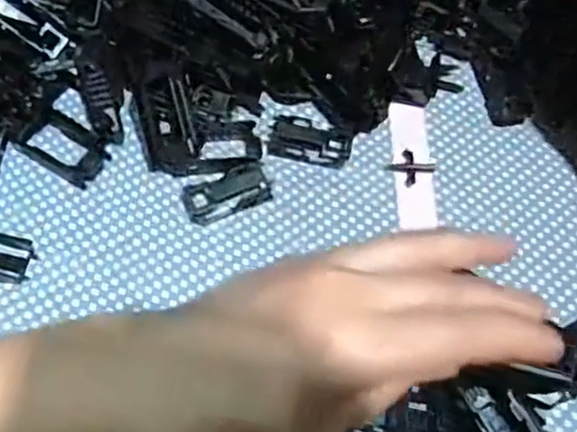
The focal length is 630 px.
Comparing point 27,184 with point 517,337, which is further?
point 27,184

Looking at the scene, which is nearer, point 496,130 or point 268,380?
point 268,380

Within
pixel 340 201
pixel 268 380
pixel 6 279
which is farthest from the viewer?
pixel 340 201

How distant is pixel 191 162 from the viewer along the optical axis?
0.305m

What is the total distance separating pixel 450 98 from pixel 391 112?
0.034 m

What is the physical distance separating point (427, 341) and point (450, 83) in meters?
0.188

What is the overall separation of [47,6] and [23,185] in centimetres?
9.0

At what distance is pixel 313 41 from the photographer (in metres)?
0.314

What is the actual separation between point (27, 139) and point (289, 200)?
131 millimetres

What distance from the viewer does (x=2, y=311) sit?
0.274 m

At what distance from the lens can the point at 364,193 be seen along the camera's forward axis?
309 mm

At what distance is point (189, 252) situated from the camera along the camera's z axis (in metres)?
0.290

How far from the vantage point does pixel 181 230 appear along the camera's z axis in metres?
0.294

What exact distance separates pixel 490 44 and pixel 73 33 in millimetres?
218

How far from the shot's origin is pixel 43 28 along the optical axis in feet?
1.001

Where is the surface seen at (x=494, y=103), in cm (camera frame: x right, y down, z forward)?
(10.9, -6.0, 33.4)

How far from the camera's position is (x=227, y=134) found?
314 millimetres

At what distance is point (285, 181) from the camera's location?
308 millimetres

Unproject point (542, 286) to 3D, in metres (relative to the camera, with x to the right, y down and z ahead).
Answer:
(0.116, 0.032, 0.295)

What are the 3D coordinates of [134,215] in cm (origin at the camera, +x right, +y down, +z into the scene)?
(-7.2, 0.0, 29.4)

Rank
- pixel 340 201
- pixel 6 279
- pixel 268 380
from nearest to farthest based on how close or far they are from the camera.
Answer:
pixel 268 380 → pixel 6 279 → pixel 340 201

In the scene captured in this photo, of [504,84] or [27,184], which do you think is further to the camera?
[504,84]
